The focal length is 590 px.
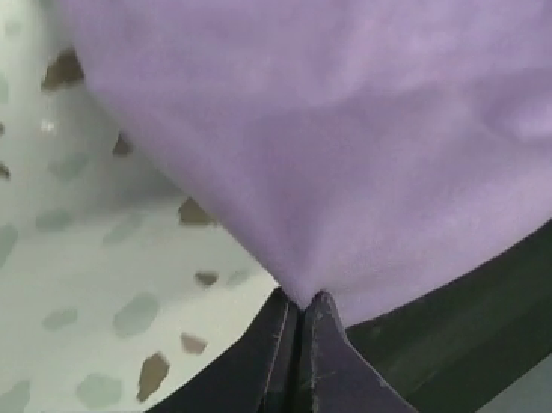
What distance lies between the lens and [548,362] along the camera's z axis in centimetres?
39.4

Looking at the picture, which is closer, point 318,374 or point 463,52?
point 318,374

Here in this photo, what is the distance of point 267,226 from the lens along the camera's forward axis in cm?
15.9

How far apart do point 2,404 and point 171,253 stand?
0.245ft

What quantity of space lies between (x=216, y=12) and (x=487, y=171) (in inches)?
4.22

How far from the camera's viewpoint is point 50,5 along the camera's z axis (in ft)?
0.603

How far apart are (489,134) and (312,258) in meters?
0.099

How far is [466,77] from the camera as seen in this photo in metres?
0.236

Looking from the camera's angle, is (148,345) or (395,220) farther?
(148,345)

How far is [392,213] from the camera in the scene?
0.570 feet

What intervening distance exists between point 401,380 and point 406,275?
16.3cm

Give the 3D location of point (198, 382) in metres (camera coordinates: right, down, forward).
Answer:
(-0.012, 0.026, 0.090)

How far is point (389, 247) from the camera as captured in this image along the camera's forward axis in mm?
166

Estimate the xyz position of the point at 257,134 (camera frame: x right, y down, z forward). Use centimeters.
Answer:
(-0.6, -2.3, 19.3)

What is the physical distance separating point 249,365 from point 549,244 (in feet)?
1.054

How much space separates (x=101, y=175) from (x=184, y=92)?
0.135ft

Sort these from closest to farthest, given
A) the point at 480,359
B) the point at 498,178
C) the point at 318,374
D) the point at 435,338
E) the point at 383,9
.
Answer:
the point at 318,374
the point at 498,178
the point at 383,9
the point at 435,338
the point at 480,359

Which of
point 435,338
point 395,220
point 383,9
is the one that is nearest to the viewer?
point 395,220

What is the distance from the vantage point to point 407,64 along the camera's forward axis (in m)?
0.232

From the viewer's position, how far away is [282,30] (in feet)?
0.697

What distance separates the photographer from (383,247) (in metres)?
0.165

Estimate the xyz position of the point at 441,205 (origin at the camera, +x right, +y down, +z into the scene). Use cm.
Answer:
(5.2, 0.0, 18.1)

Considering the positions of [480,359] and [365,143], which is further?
[480,359]
